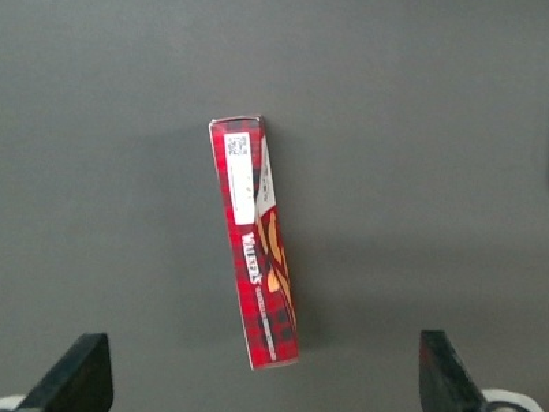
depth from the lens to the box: 18 inches
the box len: 9 inches
